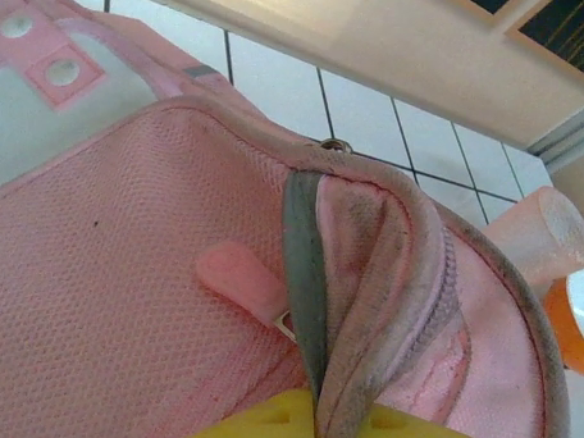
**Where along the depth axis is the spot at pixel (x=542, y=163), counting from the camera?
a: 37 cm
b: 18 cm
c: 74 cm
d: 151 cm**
c

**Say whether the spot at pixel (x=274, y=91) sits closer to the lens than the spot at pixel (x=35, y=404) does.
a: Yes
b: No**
b

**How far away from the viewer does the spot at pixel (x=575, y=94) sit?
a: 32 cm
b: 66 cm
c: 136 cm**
b

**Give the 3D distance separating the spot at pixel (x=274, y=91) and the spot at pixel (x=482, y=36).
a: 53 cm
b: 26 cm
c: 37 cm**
b

